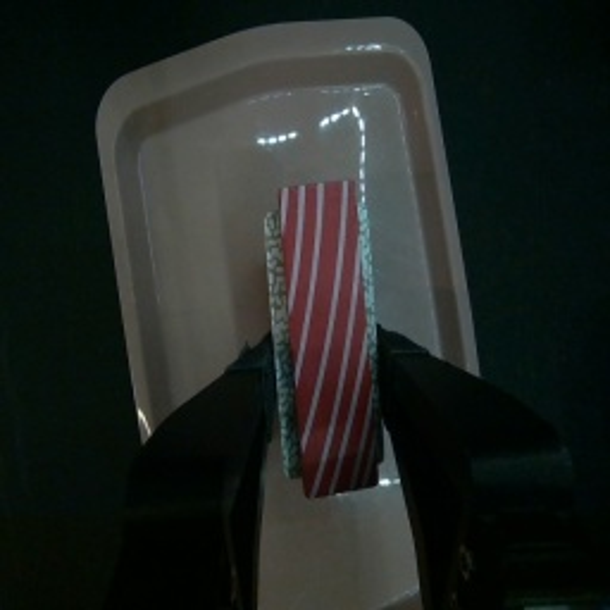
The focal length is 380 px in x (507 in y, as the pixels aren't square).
Say which is more distant from the camera: the salmon sushi at (322, 263) or the pink tray at (167, 215). Reply in plain English. The pink tray is the more distant one.
Say which is more distant from the camera: the point at (520, 75) or the point at (370, 396). Reply in plain English. The point at (520, 75) is the more distant one.
From the viewpoint of this shot, is the point at (29, 82) under 400mm away? True or false? true
In this picture, how far from the camera is the point at (394, 520), in millimetres? Reply in plain English. Depth: 178mm.
How far would I have to move to get from the salmon sushi at (322, 263) to the pink tray at (167, 215) in a straight line, in millimetres? Reply in plain English. Straight line: 93mm.
At what distance from the camera does the point at (222, 172) appear, in millimetres? Reply in plain English. The point at (222, 172) sits about 177mm away.
How far is the point at (27, 523) from the point at (268, 60), in millimetres? Reply in plain English. I'd say 187mm.
